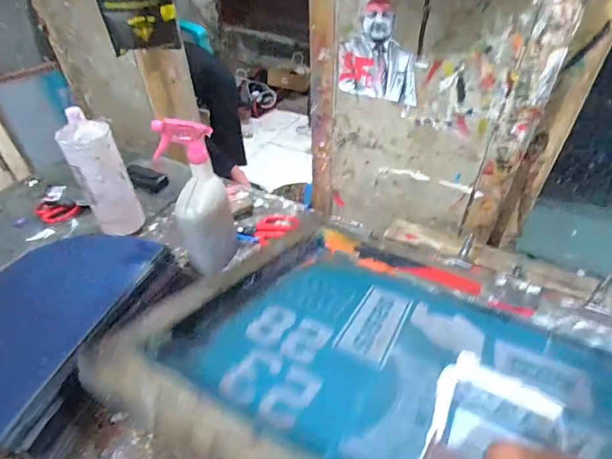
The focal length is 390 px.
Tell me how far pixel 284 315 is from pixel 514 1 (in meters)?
0.515

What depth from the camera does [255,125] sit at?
9.139 ft

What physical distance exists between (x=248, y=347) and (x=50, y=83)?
218.0cm

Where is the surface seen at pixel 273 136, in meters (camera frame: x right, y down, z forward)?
(-0.230, -0.653, 2.840)

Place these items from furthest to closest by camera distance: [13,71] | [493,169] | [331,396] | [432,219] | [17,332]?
[13,71] > [432,219] > [493,169] > [17,332] > [331,396]

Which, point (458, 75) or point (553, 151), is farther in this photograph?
point (553, 151)

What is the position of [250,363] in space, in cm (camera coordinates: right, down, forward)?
(-6.1, 14.8, 41.3)

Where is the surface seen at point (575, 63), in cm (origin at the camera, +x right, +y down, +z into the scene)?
(41.6, -25.3, 60.9)

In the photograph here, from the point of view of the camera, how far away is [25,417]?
41.8 centimetres

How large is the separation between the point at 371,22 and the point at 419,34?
7.8 cm

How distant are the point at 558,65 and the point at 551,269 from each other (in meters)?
0.338

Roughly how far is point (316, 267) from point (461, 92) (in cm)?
36.3

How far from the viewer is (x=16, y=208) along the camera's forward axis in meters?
0.855

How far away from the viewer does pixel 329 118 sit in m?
0.782

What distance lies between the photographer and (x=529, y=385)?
44.9cm

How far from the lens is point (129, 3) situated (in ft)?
2.678

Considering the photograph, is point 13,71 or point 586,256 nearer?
point 586,256

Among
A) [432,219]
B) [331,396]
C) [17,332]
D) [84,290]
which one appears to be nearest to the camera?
[331,396]

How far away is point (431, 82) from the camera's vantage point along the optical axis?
0.640m

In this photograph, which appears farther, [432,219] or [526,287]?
[432,219]

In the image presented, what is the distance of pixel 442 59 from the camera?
615 mm

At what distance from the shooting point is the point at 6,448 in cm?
40.2

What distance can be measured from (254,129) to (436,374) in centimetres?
252.0
